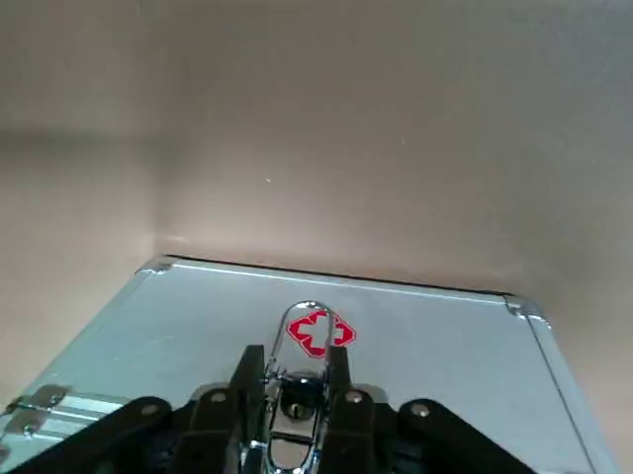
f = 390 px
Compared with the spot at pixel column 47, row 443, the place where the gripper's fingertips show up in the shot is higher.
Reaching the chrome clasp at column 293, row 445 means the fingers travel 0.0 centimetres left, 1.8 centimetres down and 2.5 centimetres back.
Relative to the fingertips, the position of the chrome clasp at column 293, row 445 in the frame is lower.
